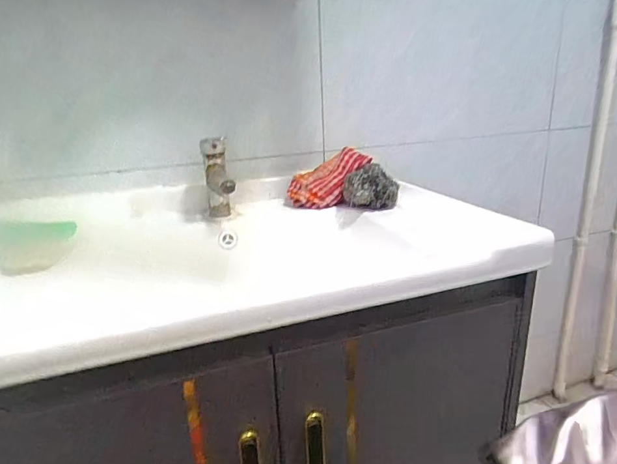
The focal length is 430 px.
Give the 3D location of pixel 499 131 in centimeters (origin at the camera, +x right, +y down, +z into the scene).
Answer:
(46.8, -24.6, 105.1)

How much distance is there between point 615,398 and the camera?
1.179 ft

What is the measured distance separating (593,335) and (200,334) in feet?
4.618

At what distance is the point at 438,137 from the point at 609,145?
511mm

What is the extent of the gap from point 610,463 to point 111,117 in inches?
39.47

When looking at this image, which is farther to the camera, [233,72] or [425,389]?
[233,72]

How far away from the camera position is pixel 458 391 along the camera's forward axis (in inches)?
21.91

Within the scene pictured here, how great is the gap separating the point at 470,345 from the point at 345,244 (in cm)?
28.5

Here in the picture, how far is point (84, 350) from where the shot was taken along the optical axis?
0.359m

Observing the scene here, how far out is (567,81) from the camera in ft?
3.412

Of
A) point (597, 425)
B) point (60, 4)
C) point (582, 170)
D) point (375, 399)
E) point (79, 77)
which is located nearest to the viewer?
point (597, 425)

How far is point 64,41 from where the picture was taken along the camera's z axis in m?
0.782

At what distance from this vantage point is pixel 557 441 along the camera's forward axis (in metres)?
0.354

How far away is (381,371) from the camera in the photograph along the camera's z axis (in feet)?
1.764

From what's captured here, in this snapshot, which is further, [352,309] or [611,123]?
[611,123]

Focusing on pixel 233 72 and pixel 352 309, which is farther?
pixel 233 72

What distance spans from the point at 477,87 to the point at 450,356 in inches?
25.84

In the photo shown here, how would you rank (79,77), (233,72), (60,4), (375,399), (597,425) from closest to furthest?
1. (597,425)
2. (375,399)
3. (60,4)
4. (79,77)
5. (233,72)

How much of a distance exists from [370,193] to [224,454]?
45.9 centimetres

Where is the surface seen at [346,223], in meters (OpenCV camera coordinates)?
(0.068, -0.016, 0.767)

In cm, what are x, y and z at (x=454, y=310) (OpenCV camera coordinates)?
(17.7, 9.5, 51.9)

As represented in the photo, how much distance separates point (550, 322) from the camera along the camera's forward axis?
50.83 inches

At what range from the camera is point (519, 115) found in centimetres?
104.3
